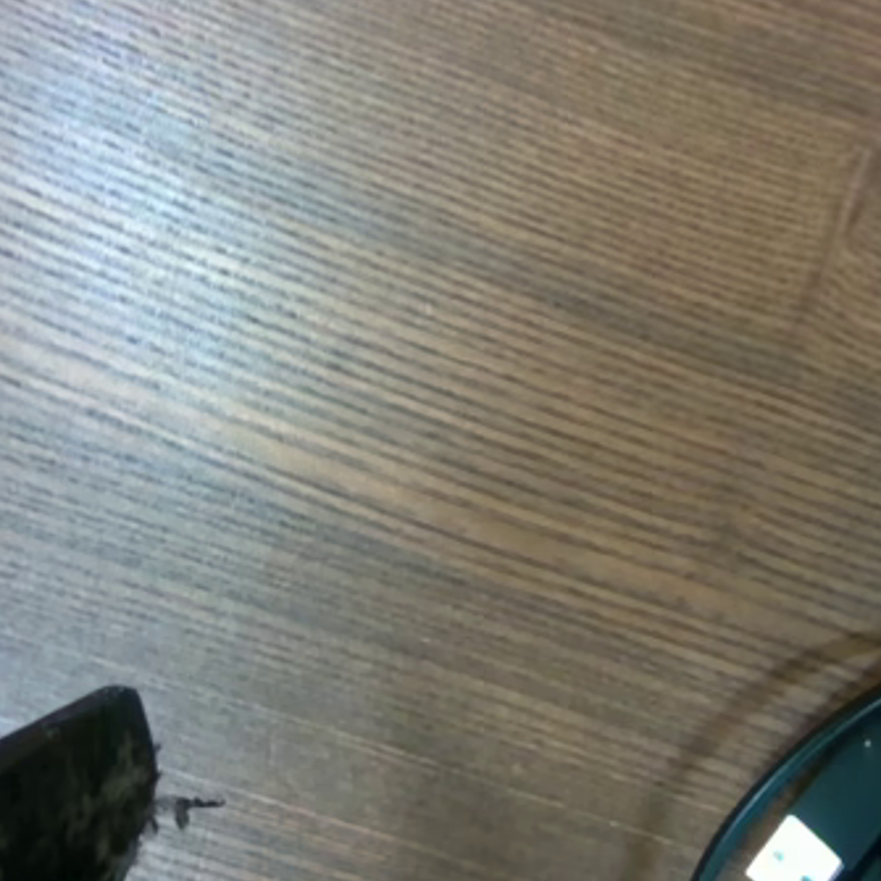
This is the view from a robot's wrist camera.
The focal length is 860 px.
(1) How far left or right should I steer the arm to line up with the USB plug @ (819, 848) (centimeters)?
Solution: Approximately 4.5 cm right.
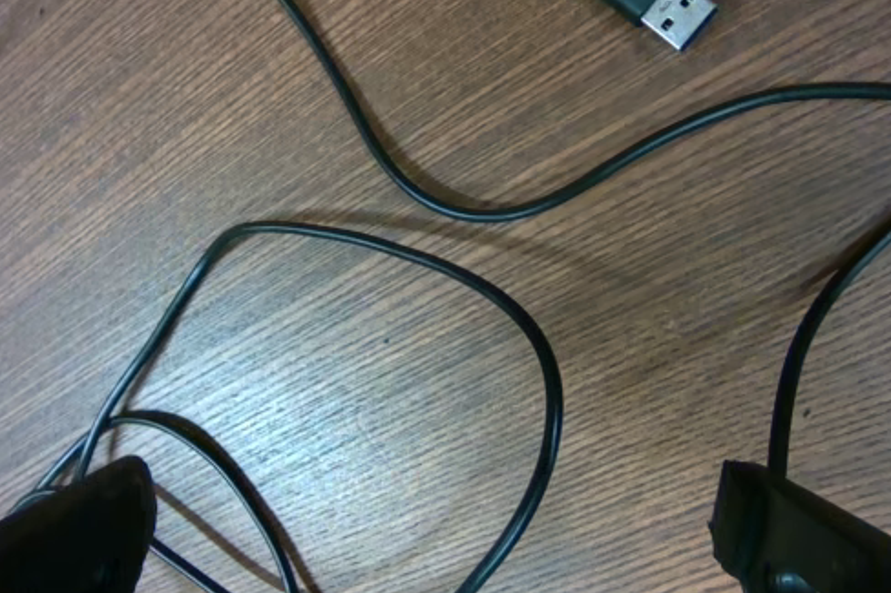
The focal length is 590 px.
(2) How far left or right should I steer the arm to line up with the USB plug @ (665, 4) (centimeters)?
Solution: Approximately 5.3 cm right.
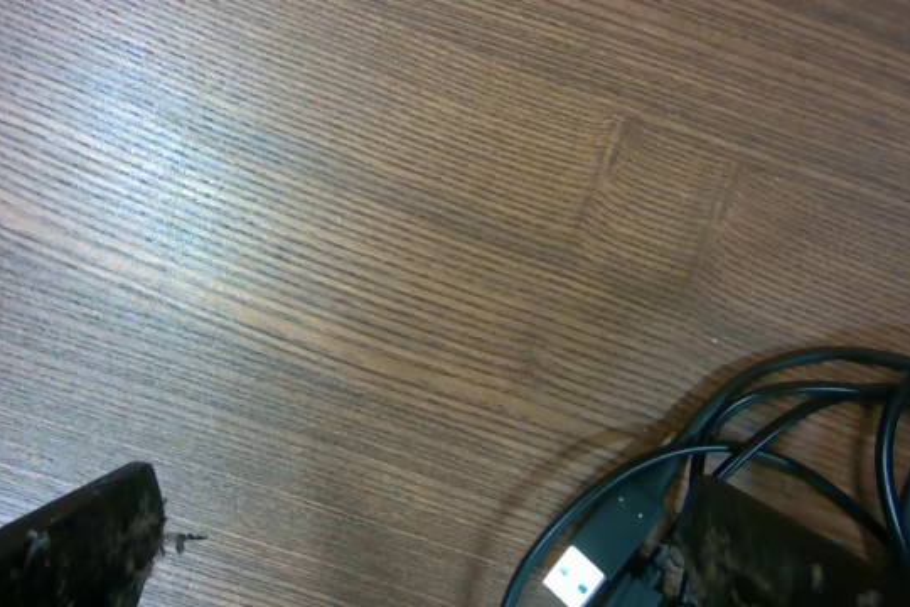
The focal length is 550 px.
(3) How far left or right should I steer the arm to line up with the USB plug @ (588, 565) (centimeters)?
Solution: Approximately 4.5 cm right.
